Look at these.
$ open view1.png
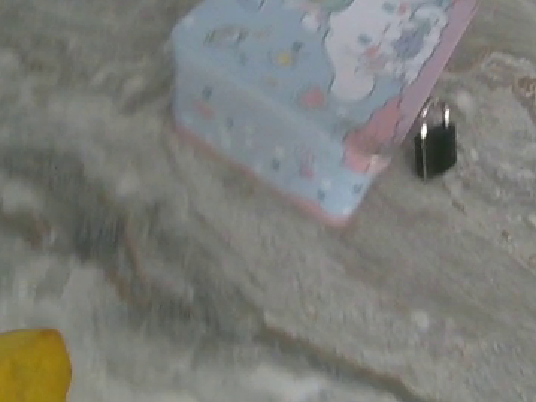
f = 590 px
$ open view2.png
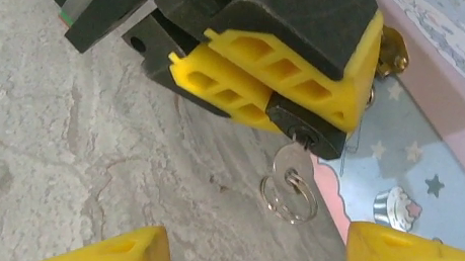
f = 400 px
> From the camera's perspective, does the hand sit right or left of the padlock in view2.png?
Left.
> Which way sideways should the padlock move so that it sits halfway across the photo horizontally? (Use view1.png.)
Left.
